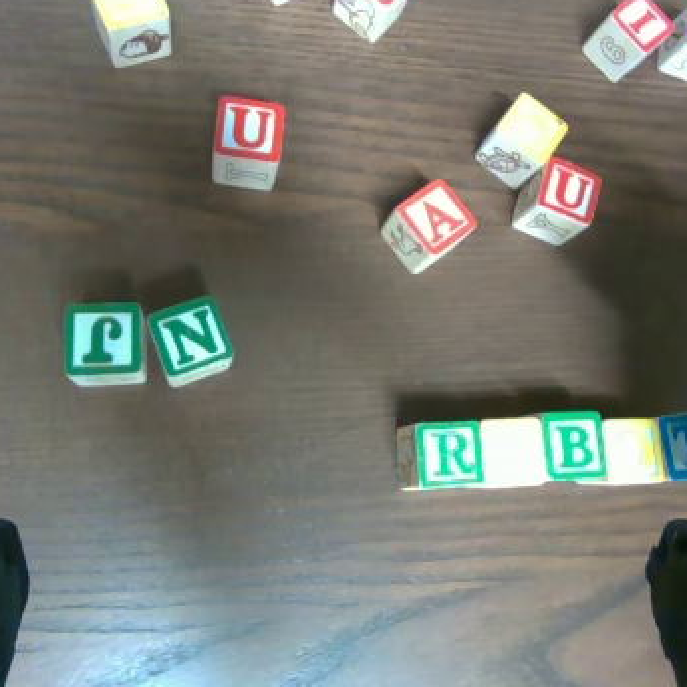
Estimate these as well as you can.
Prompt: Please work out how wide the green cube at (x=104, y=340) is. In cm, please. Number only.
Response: 3.1

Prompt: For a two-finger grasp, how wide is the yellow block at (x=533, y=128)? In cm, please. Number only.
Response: 2.9

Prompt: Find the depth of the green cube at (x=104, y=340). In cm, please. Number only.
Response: 26.2

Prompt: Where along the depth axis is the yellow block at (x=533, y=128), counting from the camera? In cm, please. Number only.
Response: 32.2

